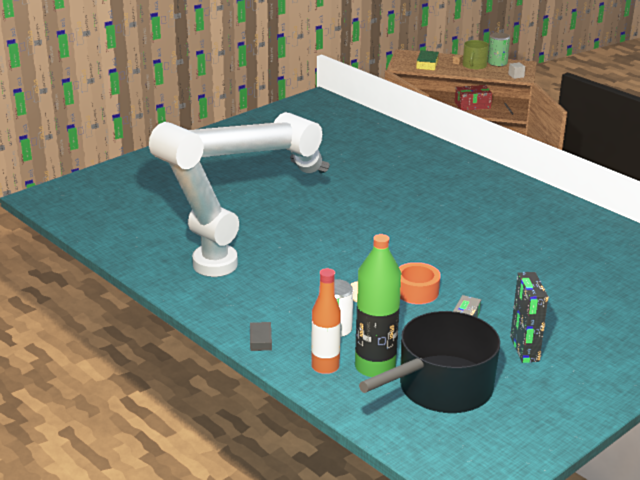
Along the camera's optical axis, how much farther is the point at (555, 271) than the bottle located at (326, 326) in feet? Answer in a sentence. Subtracting the depth of the bottle located at (326, 326) from that of the point at (555, 271) gives 1.4 feet.
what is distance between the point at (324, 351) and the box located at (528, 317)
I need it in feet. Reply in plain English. Straight-line distance, the point at (324, 351) to the box located at (528, 317): 1.4 feet.
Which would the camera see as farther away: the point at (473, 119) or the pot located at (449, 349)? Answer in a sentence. Of the pair the point at (473, 119) and the pot located at (449, 349), the one farther out is the point at (473, 119).
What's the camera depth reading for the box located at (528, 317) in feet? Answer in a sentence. The camera depth at the box located at (528, 317) is 7.8 feet.
